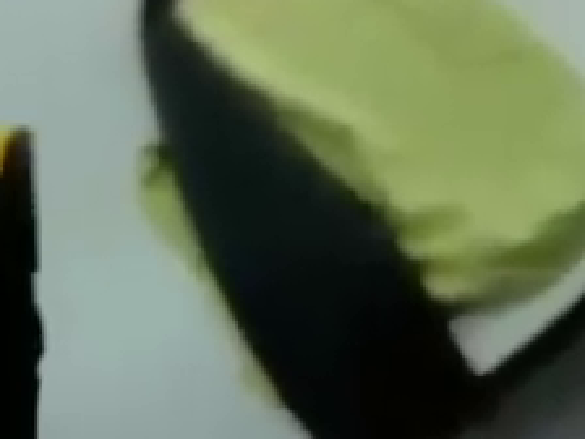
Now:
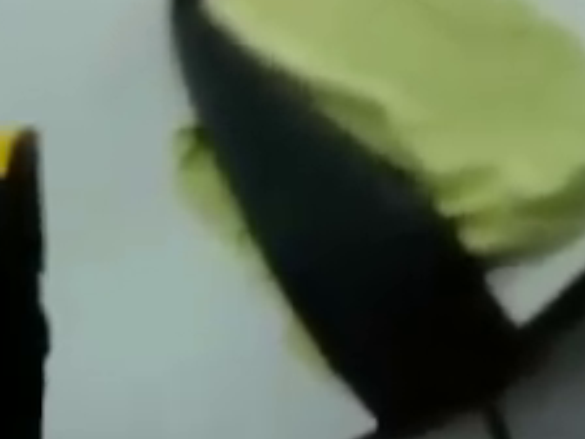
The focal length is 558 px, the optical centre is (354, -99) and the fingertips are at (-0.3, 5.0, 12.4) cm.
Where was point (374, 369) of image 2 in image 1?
[329, 407]
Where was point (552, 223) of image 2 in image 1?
[522, 273]
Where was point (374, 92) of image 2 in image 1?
[344, 115]
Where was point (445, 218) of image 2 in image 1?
[409, 260]
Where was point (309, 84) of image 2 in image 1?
[276, 103]
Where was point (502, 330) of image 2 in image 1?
[463, 377]
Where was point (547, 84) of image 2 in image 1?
[529, 114]
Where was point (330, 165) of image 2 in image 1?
[294, 191]
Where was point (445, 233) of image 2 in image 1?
[408, 276]
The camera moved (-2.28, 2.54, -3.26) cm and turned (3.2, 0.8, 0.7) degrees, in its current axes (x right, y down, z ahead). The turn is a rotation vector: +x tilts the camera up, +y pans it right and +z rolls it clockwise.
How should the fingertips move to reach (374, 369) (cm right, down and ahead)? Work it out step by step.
In image 1: (329, 407)
Lens distortion: too large to triangulate
Depth by eye ~ 20.0 cm
Right of the camera ~ 1.0 cm
Down from the camera ~ 22.8 cm
From the fingertips = (right, down, depth) - fingertips = (1.0, 22.8, 20.0) - (-0.3, 5.0, 12.4) = (1.3, 17.8, 7.6) cm
Would the fingertips close on that exact spot? no
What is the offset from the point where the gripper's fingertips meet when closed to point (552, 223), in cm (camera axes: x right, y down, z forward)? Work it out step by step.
In image 1: (522, 273)
Lens distortion: too large to triangulate
Depth by eye ~ 25.6 cm
Right of the camera ~ 10.9 cm
Down from the camera ~ 17.8 cm
From the fingertips = (right, down, depth) - fingertips = (10.9, 17.8, 25.6) - (-0.3, 5.0, 12.4) = (11.2, 12.8, 13.2) cm
Would the fingertips close on that exact spot? no
